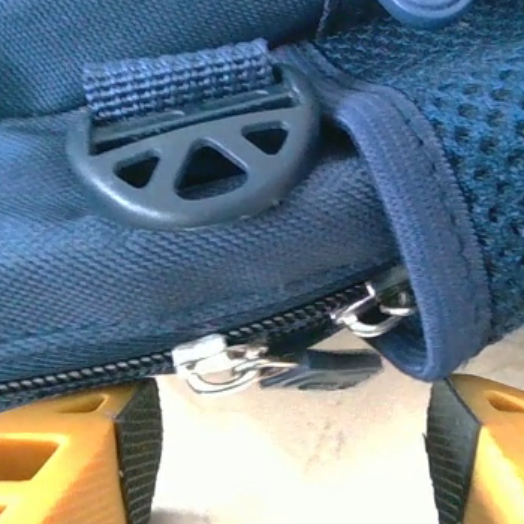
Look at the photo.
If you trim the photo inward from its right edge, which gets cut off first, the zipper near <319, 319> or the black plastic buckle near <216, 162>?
The zipper
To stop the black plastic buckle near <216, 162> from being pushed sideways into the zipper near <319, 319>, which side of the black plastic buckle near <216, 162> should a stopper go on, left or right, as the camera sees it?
Right
